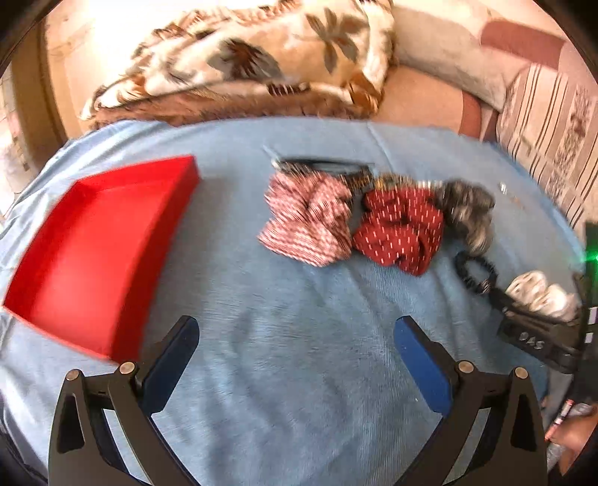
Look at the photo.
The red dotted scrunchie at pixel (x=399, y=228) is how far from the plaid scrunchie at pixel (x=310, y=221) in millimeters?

74mm

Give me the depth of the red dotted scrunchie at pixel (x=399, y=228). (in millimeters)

173mm

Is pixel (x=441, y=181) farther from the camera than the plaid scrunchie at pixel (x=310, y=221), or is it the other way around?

pixel (x=441, y=181)

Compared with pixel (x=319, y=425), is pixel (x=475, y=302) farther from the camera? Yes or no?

yes

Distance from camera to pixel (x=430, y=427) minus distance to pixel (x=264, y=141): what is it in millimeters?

-233mm

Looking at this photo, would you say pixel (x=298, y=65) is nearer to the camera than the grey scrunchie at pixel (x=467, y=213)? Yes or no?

no

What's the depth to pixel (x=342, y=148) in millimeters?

317mm

